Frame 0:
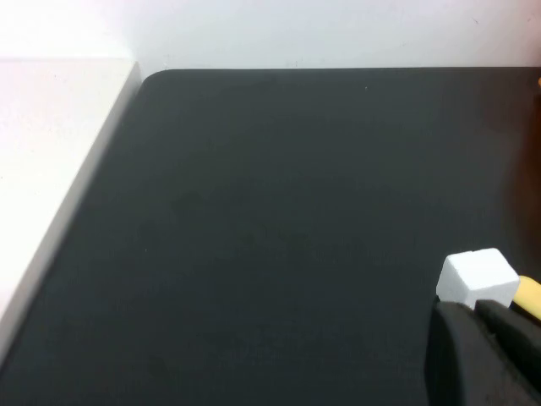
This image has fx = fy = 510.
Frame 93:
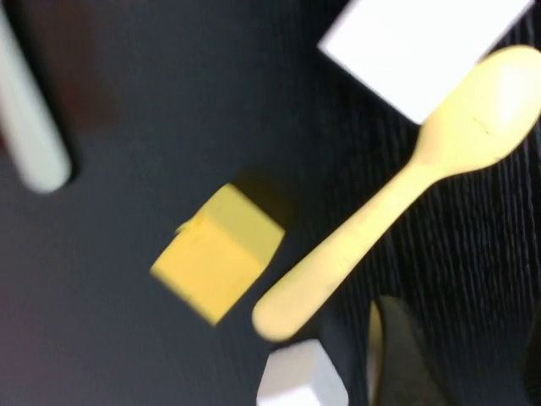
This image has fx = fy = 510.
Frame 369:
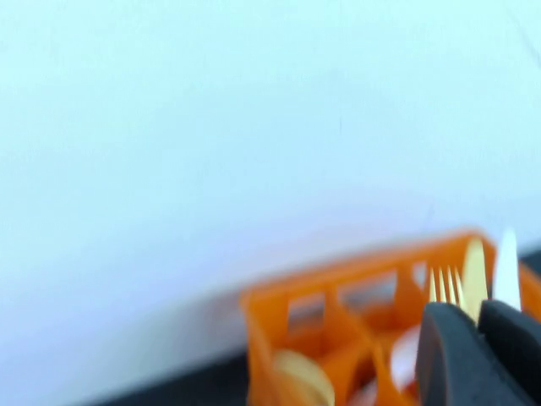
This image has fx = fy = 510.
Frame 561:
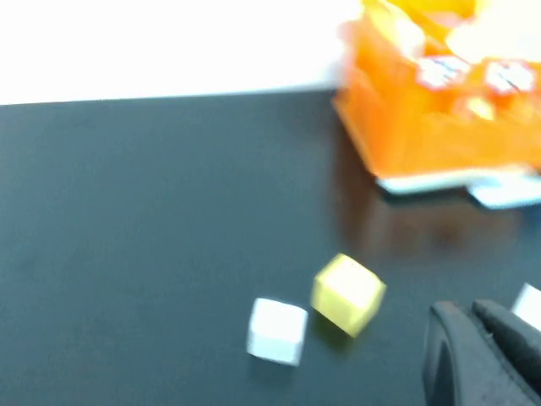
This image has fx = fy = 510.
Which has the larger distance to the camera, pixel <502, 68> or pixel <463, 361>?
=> Pixel <502, 68>
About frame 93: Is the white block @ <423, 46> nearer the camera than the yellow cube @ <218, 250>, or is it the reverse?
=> The white block
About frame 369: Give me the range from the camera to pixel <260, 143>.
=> Approx. 14.4 inches
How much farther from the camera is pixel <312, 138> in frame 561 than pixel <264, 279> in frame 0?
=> 8.9 inches
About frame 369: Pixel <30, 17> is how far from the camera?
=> Approx. 10.6 inches
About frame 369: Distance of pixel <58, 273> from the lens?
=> Approx. 13.9 inches
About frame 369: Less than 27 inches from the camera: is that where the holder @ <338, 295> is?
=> Yes
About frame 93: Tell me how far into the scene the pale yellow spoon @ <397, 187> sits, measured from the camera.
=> Approx. 8.2 inches
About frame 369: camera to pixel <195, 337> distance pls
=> Approx. 17.6 inches
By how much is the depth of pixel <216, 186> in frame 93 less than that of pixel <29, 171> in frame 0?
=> 7.8 inches
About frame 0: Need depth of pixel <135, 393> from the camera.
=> Approx. 10.9 inches
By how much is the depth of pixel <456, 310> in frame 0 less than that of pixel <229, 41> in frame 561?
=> 18.5 inches
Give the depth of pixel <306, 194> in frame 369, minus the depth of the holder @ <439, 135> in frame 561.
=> -2.8 inches
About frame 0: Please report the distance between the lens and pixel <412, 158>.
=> Approx. 17.1 inches
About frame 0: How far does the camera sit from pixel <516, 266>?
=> Approx. 13.3 inches
